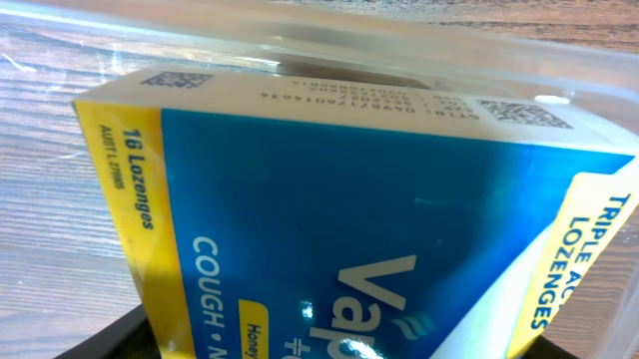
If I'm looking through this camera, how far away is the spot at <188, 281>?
It's roughly 6.2 centimeters from the lens.
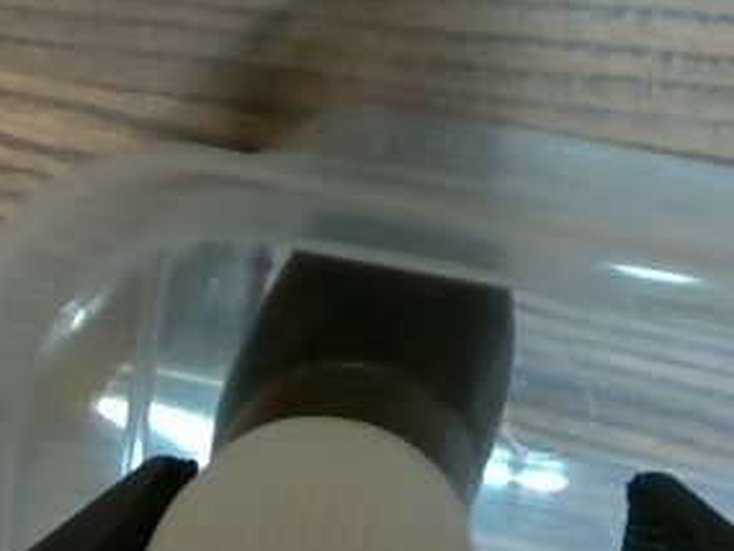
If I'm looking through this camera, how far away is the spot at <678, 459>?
It's roughly 18.4 centimeters from the lens.
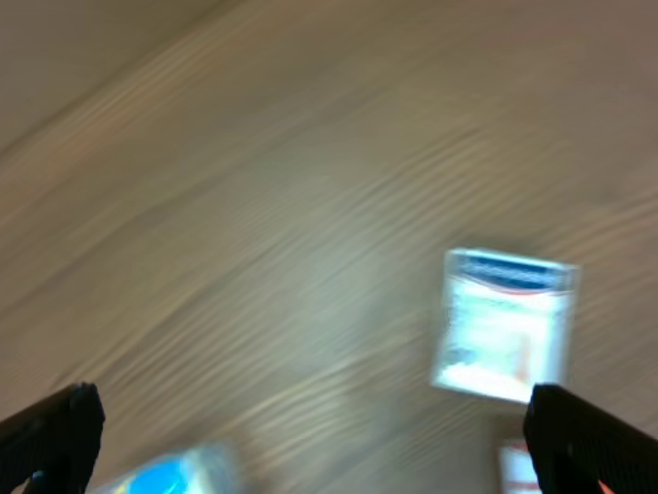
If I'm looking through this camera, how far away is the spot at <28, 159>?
It's roughly 46.7 centimeters from the lens.
